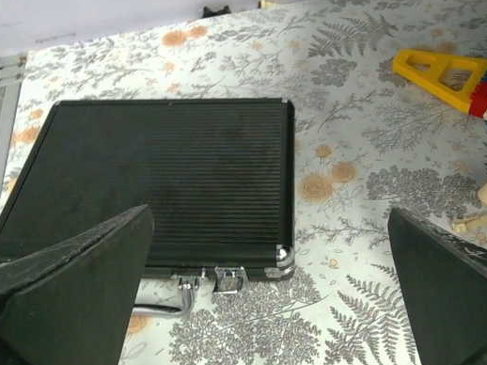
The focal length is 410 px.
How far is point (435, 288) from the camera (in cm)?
10.6
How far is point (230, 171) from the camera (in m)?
0.42
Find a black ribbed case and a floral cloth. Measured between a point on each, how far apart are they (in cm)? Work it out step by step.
Black ribbed case: pixel (156, 175), depth: about 41.9 cm
Floral cloth: pixel (363, 39), depth: about 62.7 cm
Difference across the image: about 33.2 cm
Depth difference = 62.7 - 41.9 = 20.8 cm
Total distance = sqrt(difference across the image^2 + depth difference^2) = sqrt(33.2^2 + 20.8^2) = 39.2 cm
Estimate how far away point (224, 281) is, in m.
0.37
